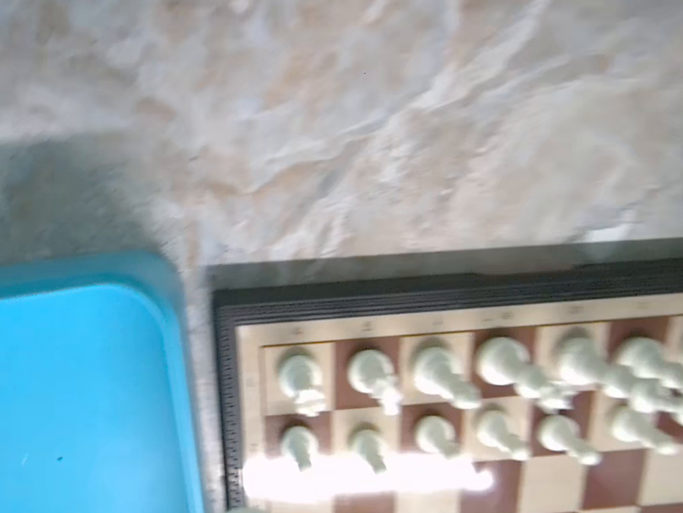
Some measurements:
<question>From where this photo was taken, how far away is pixel (661, 29)? A rough figure will do. Use a full sentence.</question>
<answer>Pixel (661, 29) lies at roughly 23cm from the camera.</answer>
<question>Is pixel (616, 45) at less than 30cm from the camera? (yes/no)</question>
<answer>Yes</answer>
<question>From pixel (609, 493), how far is pixel (616, 45)? A rough figure will do. Use a full sentence.</question>
<answer>In the real scene, pixel (609, 493) and pixel (616, 45) are separated by 19cm, point to point.</answer>
<question>Depth to pixel (609, 493), please. A rough figure will do. Use a full sentence.</question>
<answer>The z-distance from the camera to pixel (609, 493) is 25cm.</answer>
<question>Give the 3D distance separating pixel (661, 29) and pixel (446, 189). A rough figure will do. Use a full sentence.</question>
<answer>The straight-line distance between pixel (661, 29) and pixel (446, 189) is 10cm.</answer>
<question>From the camera's viewpoint, is pixel (229, 84) closer in than pixel (446, 189)? (yes/no)</question>
<answer>Yes</answer>
<question>the depth at pixel (532, 406)? A rough figure will do. Use a full sentence.</question>
<answer>The camera is separated from pixel (532, 406) by 23cm.</answer>
